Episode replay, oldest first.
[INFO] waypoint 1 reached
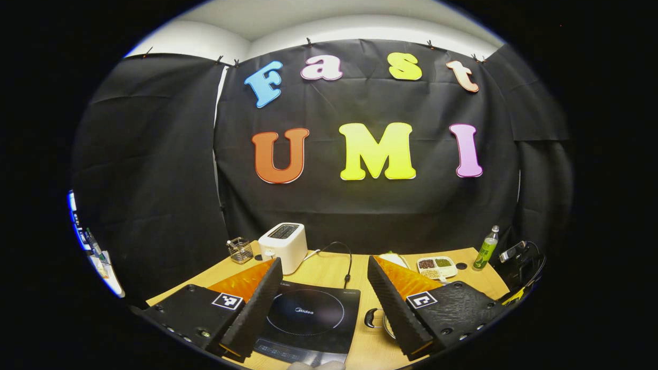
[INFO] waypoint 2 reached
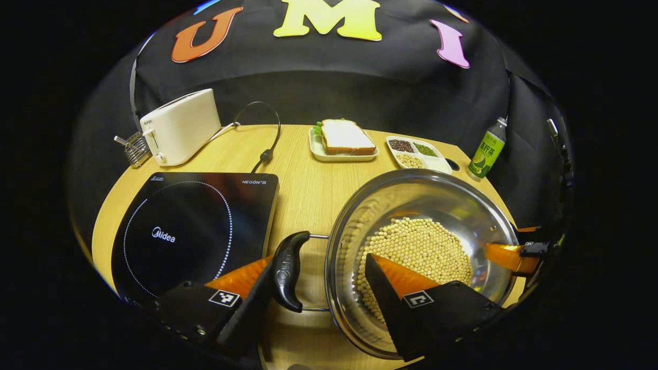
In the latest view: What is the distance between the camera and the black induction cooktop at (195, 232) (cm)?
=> 13.2
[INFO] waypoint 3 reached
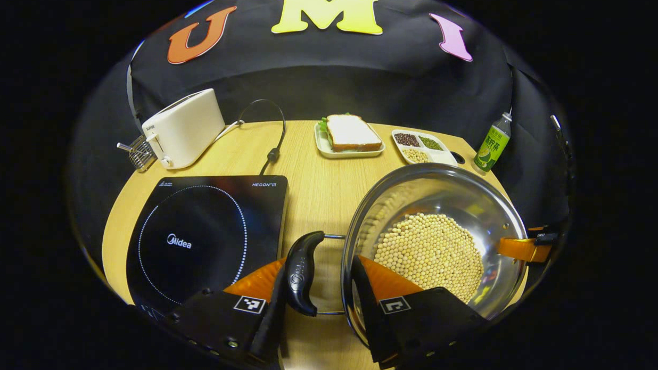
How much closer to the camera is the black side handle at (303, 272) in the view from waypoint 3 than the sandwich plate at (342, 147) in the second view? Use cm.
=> 21.0
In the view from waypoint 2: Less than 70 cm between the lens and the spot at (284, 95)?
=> yes
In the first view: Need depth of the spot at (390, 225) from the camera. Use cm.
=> 70.8
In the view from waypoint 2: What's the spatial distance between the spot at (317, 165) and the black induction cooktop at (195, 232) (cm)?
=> 24.0
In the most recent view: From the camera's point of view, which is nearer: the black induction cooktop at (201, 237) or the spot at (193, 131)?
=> black induction cooktop at (201, 237)
